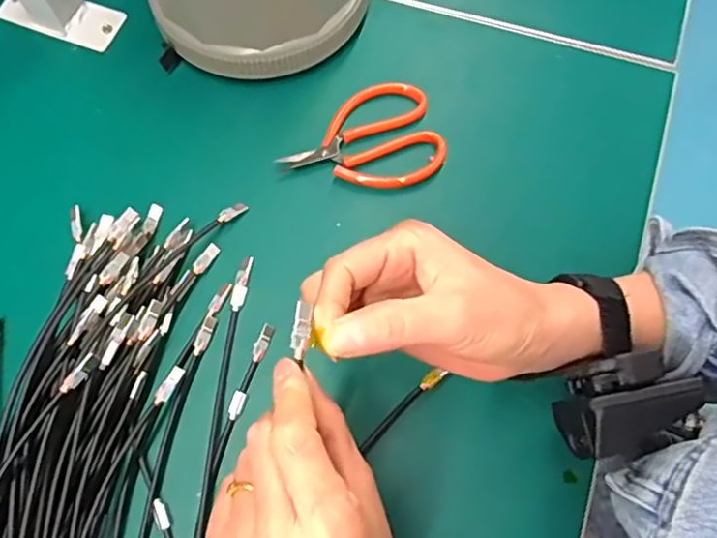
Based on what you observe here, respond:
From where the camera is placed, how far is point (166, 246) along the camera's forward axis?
38.6 cm

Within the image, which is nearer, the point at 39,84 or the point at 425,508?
the point at 425,508

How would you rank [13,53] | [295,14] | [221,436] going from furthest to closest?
[13,53] → [295,14] → [221,436]

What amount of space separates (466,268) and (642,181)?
23.4cm

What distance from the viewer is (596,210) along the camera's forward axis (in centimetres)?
42.9

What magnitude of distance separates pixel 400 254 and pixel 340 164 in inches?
6.47

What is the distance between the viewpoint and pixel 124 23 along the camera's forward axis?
1.517 ft

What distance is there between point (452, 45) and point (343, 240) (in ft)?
0.562

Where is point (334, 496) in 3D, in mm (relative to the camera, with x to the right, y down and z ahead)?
(-9, 82, 216)

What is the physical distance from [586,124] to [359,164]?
0.560 ft

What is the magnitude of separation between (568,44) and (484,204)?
142 millimetres

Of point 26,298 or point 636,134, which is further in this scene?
point 26,298

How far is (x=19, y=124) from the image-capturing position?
0.468 metres

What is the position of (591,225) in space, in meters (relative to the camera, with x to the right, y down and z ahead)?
(0.161, -0.030, 0.425)

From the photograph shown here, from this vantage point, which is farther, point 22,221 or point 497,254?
point 22,221

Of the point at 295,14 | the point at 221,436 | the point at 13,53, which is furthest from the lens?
the point at 13,53

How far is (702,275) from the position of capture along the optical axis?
1.092 ft

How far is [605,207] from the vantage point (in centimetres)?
42.9

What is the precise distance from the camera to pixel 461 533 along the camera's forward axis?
1.172 feet

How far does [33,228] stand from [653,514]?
47.8cm

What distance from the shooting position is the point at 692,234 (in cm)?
36.2

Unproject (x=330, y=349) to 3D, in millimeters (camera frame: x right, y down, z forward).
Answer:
(-12, 33, 246)

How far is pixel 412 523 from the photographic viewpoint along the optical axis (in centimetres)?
35.9
